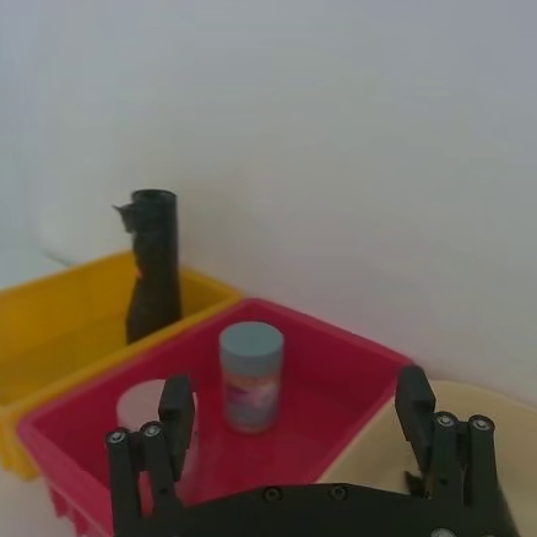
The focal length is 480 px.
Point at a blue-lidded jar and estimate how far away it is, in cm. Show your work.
Pixel: (250, 346)
Edge pixels: (251, 321), (251, 432)
Apparent span = 432 - 321 = 111 px
Actual span ≈ 8.8 cm
Depth = focal length · actual span / apparent span = 480 · 8.8 / 111 = 38.1 cm
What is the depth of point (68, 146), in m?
0.598
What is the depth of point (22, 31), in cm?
57.5
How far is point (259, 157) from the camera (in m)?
0.415
